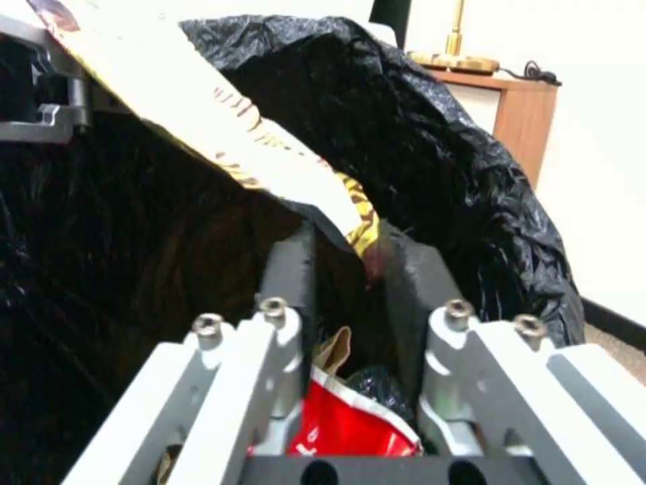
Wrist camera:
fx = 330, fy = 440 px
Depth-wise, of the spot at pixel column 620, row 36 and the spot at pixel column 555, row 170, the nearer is the spot at pixel column 620, row 36.
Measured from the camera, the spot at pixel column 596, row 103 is eight hundred twenty-one millimetres away.
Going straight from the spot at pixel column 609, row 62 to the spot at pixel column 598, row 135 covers one hundred twenty-eight millimetres.
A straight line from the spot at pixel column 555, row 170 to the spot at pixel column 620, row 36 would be two hundred fifty-six millimetres long.
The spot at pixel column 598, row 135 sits eight hundred twenty-five millimetres from the camera.
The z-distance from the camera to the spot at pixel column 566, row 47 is eight hundred fifty-five millimetres.
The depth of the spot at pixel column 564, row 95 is eight hundred sixty-eight millimetres.
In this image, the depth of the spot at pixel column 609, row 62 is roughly seven hundred ninety-six millimetres.
